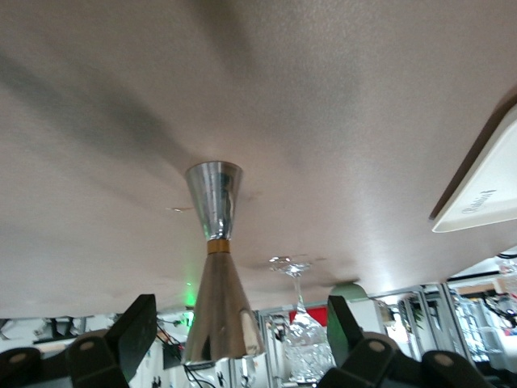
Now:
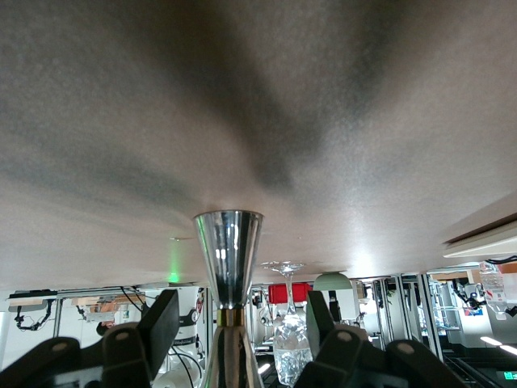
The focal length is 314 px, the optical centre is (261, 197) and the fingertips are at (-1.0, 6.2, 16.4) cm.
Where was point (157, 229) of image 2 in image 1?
[155, 192]
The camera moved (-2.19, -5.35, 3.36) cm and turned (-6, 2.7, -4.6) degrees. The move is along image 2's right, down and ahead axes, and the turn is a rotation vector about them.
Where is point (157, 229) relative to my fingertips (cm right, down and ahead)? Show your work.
Match in image 1: (155, 192)
Lens distortion: small
With the camera's turn undone = (155, 192) rotated by (6, -2.7, 4.6) degrees = (139, 149)
Parallax in y = 149 - 229 = -80 px
Pixels from centre = 149 - 197 = -48 px
Depth = (focal length * move down - pixels from centre * move ahead) / parallax = (314 * (-5.35) - (-48) * 3.36) / (-80) = (-1679.9 - (-161.28)) / (-80) = -1518.62 / (-80) = 19.0 cm
Right of the camera = (x - centre x) * depth / focal length = (157 - 261) * 19.0 / 314 = -6.3 cm
Down from the camera = (y - centre y) * depth / focal length = (229 - 197) * 19.0 / 314 = 1.9 cm
Offset = (right, down, depth) - fingertips = (-6.3, 1.9, 19.0) - (-1.0, 6.2, 16.4) = (-5.3, -4.3, 2.6) cm
Between the fingers? no
